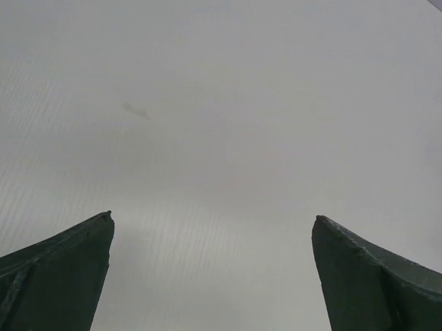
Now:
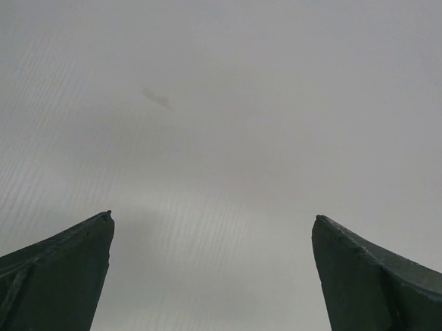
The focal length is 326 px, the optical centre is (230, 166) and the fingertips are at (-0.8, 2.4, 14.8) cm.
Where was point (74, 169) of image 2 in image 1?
[58, 181]
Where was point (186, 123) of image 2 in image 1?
[165, 135]
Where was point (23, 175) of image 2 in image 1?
[8, 188]
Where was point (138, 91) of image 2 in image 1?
[117, 105]
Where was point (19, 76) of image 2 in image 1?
[2, 94]
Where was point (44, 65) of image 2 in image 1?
[26, 83]
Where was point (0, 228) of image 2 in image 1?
out of view
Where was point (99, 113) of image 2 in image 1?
[81, 127]
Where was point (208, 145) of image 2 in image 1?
[187, 155]
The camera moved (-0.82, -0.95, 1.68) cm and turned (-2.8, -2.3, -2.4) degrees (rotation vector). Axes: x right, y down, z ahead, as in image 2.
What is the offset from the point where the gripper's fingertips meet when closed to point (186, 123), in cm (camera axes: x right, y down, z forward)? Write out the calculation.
Same point in image 1: (165, 135)
Lens distortion: small
Corrected for the turn = (165, 135) rotated by (2.8, 2.3, 2.4) degrees = (180, 117)
Parallax in x = 180 − 186 = -6 px, too small to triangulate
Depth by eye ≈ 30.0 cm
Right of the camera = (x − centre x) × depth / focal length = (186 − 230) × 30.0 / 326 = -4.0 cm
Down from the camera = (y − centre y) × depth / focal length = (123 − 166) × 30.0 / 326 = -4.0 cm
Offset = (right, down, depth) − fingertips = (-4.0, -4.0, 30.0) − (-0.8, 2.4, 14.8) = (-3.2, -6.4, 15.2) cm
Between the fingers? no
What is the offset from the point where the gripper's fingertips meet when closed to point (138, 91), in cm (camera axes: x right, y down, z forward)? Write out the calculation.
Same point in image 1: (117, 105)
Lens distortion: small
Corrected for the turn = (117, 105) rotated by (2.8, 2.3, 2.4) degrees = (133, 85)
Parallax in y = 85 − 91 = -6 px, too small to triangulate
Depth by eye ≈ 28.4 cm
Right of the camera = (x − centre x) × depth / focal length = (138 − 230) × 28.4 / 326 = -8.0 cm
Down from the camera = (y − centre y) × depth / focal length = (91 − 166) × 28.4 / 326 = -6.5 cm
Offset = (right, down, depth) − fingertips = (-8.0, -6.5, 28.4) − (-0.8, 2.4, 14.8) = (-7.2, -8.9, 13.6) cm
Between the fingers? no
